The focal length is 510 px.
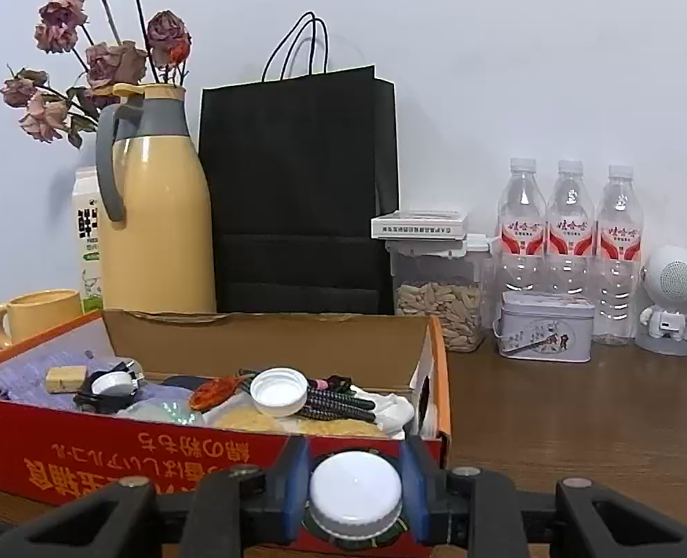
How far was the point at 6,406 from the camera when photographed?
23.8cm

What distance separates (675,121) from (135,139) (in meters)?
0.669

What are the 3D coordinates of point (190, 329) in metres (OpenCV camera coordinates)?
(-0.142, 0.045, 0.459)

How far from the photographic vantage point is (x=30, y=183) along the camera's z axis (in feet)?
2.979

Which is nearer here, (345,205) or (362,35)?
(345,205)

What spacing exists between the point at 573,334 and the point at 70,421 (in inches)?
18.91

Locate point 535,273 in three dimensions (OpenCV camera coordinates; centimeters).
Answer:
(23.4, -0.9, 59.5)

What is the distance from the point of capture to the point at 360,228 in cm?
58.5

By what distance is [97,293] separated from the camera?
0.658 metres

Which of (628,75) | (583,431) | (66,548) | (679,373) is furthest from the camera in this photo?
(628,75)

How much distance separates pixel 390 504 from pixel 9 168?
114.4 cm

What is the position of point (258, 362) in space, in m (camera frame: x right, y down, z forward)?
(-0.077, 0.075, 0.455)

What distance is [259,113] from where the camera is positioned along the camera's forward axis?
62.2 centimetres

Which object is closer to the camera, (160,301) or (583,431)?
(583,431)

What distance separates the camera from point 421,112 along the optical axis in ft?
2.157

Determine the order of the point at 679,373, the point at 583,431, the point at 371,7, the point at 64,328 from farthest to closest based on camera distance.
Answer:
the point at 371,7
the point at 679,373
the point at 64,328
the point at 583,431

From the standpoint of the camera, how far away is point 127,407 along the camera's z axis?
32.4cm

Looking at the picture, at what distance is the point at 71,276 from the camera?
901 mm

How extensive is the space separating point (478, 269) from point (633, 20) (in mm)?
420

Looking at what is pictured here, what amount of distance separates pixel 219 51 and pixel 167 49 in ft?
0.601

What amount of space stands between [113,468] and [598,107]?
65.6 centimetres

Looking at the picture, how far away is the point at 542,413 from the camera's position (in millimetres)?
390

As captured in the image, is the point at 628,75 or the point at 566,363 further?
the point at 628,75
